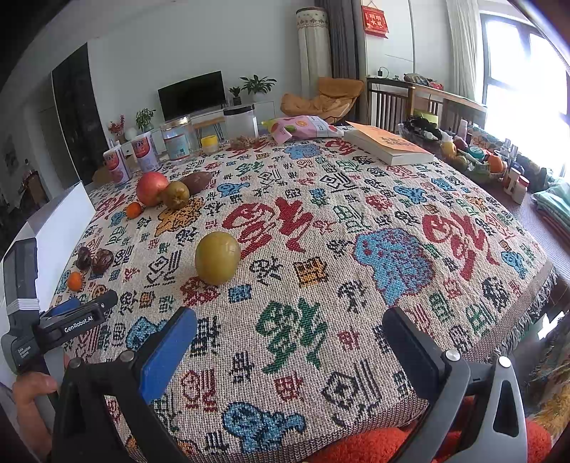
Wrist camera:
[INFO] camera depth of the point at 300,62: 2178 millimeters
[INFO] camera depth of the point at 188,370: 153 millimeters
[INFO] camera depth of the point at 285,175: 393 millimeters
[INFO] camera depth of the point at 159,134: 2260 millimeters
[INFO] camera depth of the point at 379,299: 190 millimeters
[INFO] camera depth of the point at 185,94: 2109 millimeters
